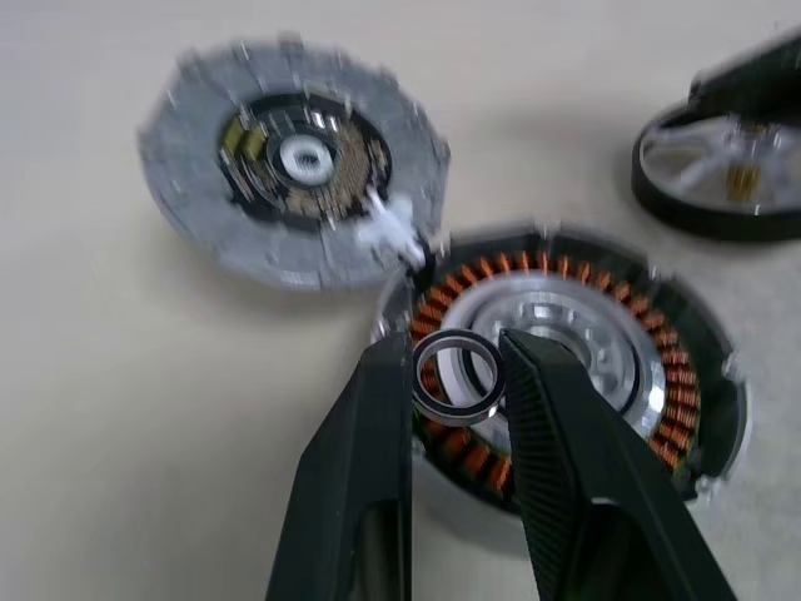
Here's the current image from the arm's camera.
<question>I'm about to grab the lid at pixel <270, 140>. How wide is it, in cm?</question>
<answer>I'd estimate 8.6 centimeters.</answer>
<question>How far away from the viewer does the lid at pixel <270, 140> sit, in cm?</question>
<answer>Approximately 14.6 centimeters.</answer>
